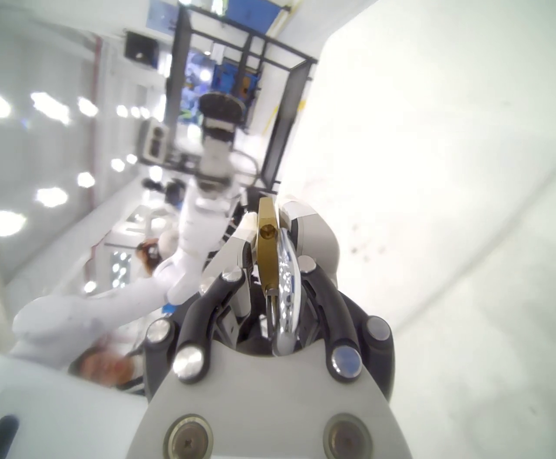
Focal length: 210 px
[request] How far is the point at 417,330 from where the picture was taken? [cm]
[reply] 19.9 cm
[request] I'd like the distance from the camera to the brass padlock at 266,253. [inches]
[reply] 4.0 in
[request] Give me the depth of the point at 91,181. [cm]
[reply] 440.0 cm
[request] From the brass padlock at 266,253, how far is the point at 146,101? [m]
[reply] 6.216 m
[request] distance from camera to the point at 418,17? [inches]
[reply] 10.0 in
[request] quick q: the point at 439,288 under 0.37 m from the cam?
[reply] yep
